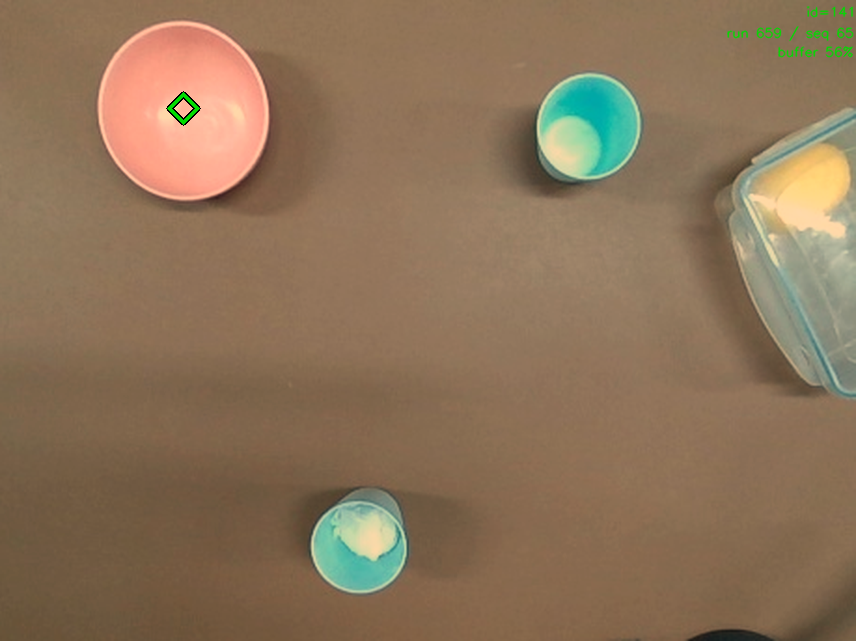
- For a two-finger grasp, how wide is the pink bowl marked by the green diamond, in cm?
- 13.4 centimetres.
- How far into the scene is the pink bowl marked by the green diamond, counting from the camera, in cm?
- 59.3 centimetres.
